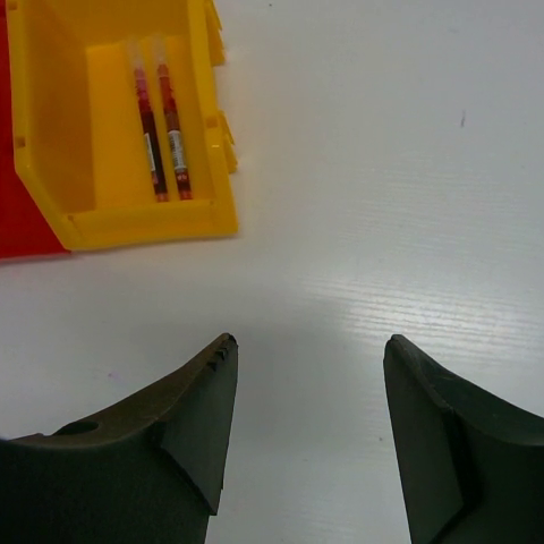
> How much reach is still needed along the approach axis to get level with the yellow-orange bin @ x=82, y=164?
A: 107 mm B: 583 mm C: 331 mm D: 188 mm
D
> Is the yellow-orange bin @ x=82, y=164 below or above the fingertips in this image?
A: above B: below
A
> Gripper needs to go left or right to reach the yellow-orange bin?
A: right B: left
B
